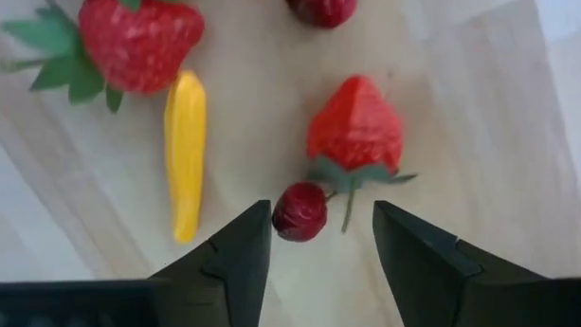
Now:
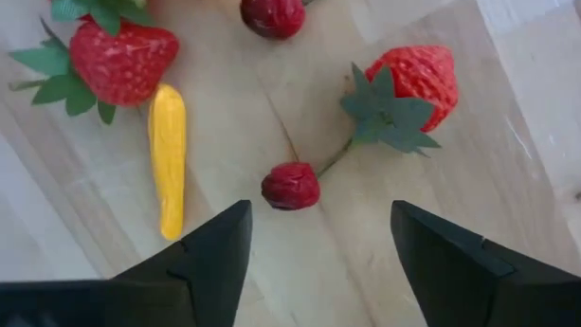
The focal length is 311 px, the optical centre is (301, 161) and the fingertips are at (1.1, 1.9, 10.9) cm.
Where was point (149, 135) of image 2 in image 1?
[165, 128]
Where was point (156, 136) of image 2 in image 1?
[175, 131]
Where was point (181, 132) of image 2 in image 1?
[201, 127]
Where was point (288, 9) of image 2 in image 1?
out of view
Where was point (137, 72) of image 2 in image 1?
[160, 57]
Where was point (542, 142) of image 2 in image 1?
[579, 152]
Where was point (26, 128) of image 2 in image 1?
[10, 111]
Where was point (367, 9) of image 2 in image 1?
[420, 3]
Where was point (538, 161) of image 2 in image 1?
[572, 172]
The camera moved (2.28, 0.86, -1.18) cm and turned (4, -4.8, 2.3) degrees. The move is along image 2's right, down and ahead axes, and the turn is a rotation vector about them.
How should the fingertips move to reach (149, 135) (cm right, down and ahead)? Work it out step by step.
Same point in image 1: (165, 128)
Lens distortion: small
With the camera's turn undone = (165, 128) rotated by (-4, 4.8, -2.3) degrees = (195, 155)
Parallax in x = 195 - 149 = 46 px
Pixels from centre = 195 - 301 = -106 px
Depth = (focal length · move right - pixels from centre · move ahead) / parallax = (311 · 2.28 - (-106) · (-1.18)) / 46 = (709.08 - 125.08) / 46 = 584 / 46 = 12.7 cm
Right of the camera = (x - centre x) · depth / focal length = (149 - 301) · 12.7 / 311 = -6.2 cm
Down from the camera = (y - centre y) · depth / focal length = (135 - 161) · 12.7 / 311 = -1.1 cm
Offset = (right, down, depth) - fingertips = (-6.2, -1.1, 12.7) - (1.1, 1.9, 10.9) = (-7.3, -3.0, 1.8) cm
Between the fingers? no
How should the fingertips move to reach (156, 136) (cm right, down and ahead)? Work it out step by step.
Same point in image 1: (175, 131)
Lens distortion: small
With the camera's turn undone = (175, 131) rotated by (-4, 4.8, -2.3) degrees = (204, 158)
Parallax in x = 204 - 156 = 48 px
Pixels from centre = 204 - 301 = -97 px
Depth = (focal length · move right - pixels from centre · move ahead) / parallax = (311 · 2.28 - (-97) · (-1.18)) / 48 = (709.08 - 114.46) / 48 = 594.62 / 48 = 12.4 cm
Right of the camera = (x - centre x) · depth / focal length = (156 - 301) · 12.4 / 311 = -5.8 cm
Down from the camera = (y - centre y) · depth / focal length = (136 - 161) · 12.4 / 311 = -1.0 cm
Offset = (right, down, depth) - fingertips = (-5.8, -1.0, 12.4) - (1.1, 1.9, 10.9) = (-6.9, -2.9, 1.5) cm
Between the fingers? no
